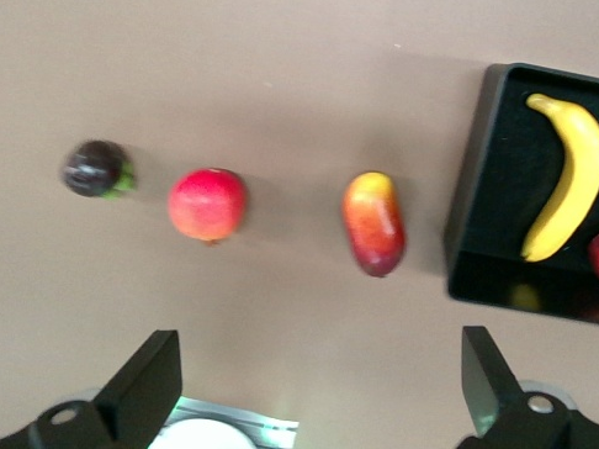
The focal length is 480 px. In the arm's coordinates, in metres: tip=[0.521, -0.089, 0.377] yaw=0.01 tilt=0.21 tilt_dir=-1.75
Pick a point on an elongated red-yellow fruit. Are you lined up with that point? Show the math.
Elongated red-yellow fruit: at (370, 209)
Going straight down, the gripper lands at: (357, 113)
Offset right in the image ≈ 0.013 m
Offset up in the image ≈ -0.095 m
Image right, in the arm's axes = (cos(yaw), sin(yaw)) = (cos(0.01), sin(0.01)) = (1.000, 0.010)
Image up, in the arm's axes = (-sin(yaw), cos(yaw)) = (-0.010, 1.000)
Move = offset right * image right + offset up * image up = 0.013 * (1.000, 0.010) + (-0.095) * (-0.010, 1.000) = (0.014, -0.095) m
New position = tip + move = (0.521, -0.089) + (0.014, -0.095) = (0.535, -0.184) m
Distance to move = sqrt(0.014^2 + (-0.095)^2) = 0.096 m
Lined up (within 0.02 m)? 0.096 >= 0.02, so no
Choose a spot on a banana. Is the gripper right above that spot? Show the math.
Banana: at (581, 135)
Going straight down, the gripper lands at: (357, 113)
Offset right in the image ≈ 0.232 m
Offset up in the image ≈ -0.017 m
Image right, in the arm's axes = (cos(yaw), sin(yaw)) = (cos(0.01), sin(0.01)) = (1.000, 0.010)
Image up, in the arm's axes = (-sin(yaw), cos(yaw)) = (-0.010, 1.000)
Move = offset right * image right + offset up * image up = 0.232 * (1.000, 0.010) + (-0.017) * (-0.010, 1.000) = (0.232, -0.015) m
New position = tip + move = (0.521, -0.089) + (0.232, -0.015) = (0.753, -0.104) m
Distance to move = sqrt(0.232^2 + (-0.015)^2) = 0.232 m
Lined up (within 0.02 m)? 0.232 >= 0.02, so no
